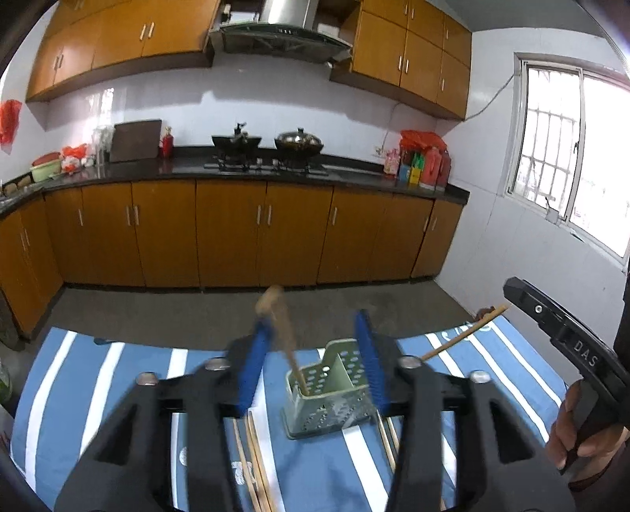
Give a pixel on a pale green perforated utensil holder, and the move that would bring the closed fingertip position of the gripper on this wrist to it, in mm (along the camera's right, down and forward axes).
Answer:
(327, 394), offset (13, 97, 75)

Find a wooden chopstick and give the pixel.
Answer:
[284, 335]

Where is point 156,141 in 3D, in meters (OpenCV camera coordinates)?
(-1.114, -0.809, 1.309)

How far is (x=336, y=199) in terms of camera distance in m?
1.390

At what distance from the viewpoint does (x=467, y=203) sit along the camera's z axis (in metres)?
1.678

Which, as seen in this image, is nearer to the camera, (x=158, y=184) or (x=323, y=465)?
(x=323, y=465)

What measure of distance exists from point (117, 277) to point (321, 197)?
1391 millimetres

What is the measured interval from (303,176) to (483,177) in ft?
4.634

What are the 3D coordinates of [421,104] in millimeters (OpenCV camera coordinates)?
(900, -1260, 1601)

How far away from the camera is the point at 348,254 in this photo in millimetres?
1607

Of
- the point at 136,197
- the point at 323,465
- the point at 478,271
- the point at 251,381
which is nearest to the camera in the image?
the point at 251,381

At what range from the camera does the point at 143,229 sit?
1.111 metres

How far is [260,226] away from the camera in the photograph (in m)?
1.333

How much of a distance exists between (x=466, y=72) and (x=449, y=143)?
0.731 meters

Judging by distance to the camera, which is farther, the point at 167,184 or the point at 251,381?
the point at 167,184

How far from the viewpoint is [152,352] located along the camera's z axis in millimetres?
332

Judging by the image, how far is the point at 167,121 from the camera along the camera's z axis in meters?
1.315

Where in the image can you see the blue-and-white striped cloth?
(118, 386)

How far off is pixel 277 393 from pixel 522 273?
68.23 inches

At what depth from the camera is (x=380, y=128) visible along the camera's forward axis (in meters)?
1.800
